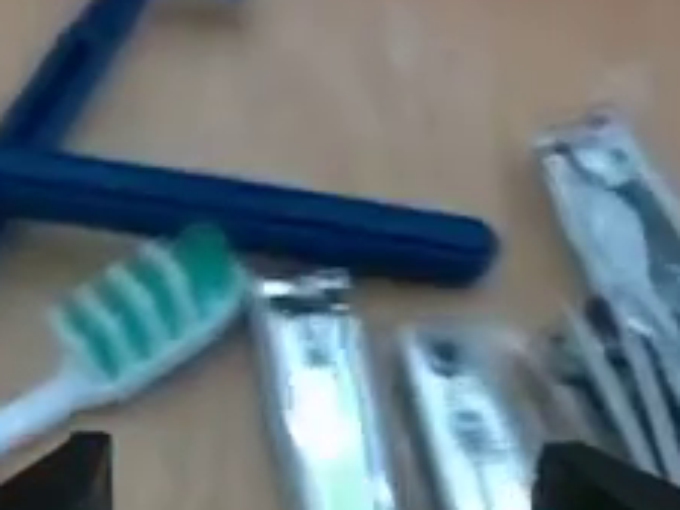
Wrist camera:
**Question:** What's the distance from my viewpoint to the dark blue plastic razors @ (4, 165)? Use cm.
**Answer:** 14.8 centimetres

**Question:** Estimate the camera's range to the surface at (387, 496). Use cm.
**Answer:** 14.0 centimetres

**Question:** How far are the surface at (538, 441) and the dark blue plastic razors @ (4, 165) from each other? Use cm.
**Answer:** 9.3 centimetres

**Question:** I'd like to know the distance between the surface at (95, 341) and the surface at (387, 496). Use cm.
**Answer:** 4.8 centimetres

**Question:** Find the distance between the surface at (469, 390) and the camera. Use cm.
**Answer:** 15.3 centimetres

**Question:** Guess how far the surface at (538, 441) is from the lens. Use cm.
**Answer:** 15.5 centimetres

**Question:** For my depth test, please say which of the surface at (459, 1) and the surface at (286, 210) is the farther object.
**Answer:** The surface at (459, 1)

